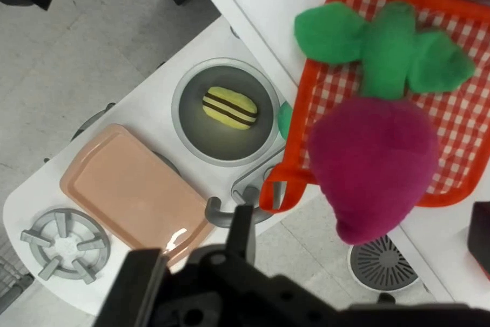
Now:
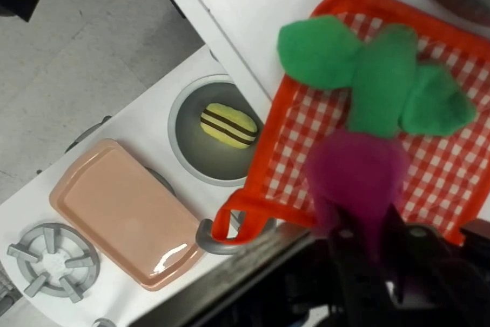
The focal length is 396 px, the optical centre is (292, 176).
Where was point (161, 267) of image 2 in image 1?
[172, 245]
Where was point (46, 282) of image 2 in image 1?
[59, 266]
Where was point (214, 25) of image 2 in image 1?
[234, 5]
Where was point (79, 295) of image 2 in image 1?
[92, 277]
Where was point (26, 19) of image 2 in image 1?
[45, 8]
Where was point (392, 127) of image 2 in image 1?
[399, 90]
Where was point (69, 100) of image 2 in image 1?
[67, 90]
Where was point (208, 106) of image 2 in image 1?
[209, 90]
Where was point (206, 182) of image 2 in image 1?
[211, 163]
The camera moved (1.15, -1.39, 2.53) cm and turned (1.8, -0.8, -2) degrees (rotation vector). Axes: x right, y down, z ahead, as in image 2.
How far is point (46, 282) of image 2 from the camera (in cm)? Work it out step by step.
In image 1: (59, 266)
Lens distortion: small
Corrected for the turn = (59, 266) rotated by (-1.8, 0.8, 2) degrees = (62, 270)
Shift in x = 62 - 46 = 16 px
Pixels from centre = 62 - 292 = -230 px
Depth = (focal length * move right - pixels from centre * move ahead) / shift = (396 * 1.15 - (-230) * 2.53) / 16 = (455.4 - (-581.9)) / 16 = 1037.3 / 16 = 64.8 cm
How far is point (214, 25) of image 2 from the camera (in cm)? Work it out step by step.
In image 1: (234, 5)
Lens distortion: small
Corrected for the turn = (234, 5) rotated by (-1.8, 0.8, 2) degrees = (246, 18)
Shift in x = 246 - 214 = 32 px
Pixels from centre = 246 - 292 = -46 px
Depth = (focal length * move right - pixels from centre * move ahead) / shift = (396 * 1.15 - (-46) * 2.53) / 32 = (455.4 - (-116.38)) / 32 = 571.78 / 32 = 17.9 cm
